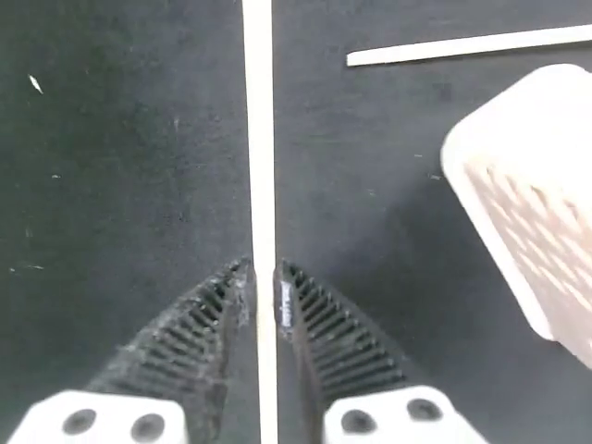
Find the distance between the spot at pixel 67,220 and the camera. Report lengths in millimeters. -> It's roughly 187 mm from the lens.
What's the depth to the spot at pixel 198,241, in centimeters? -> Around 19.9 cm.
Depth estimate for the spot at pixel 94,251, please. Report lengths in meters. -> Depth: 0.194 m.
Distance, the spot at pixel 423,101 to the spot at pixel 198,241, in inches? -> I get 4.8 in.
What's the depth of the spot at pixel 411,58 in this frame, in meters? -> Looks like 0.182 m.
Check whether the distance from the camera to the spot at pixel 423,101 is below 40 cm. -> Yes.
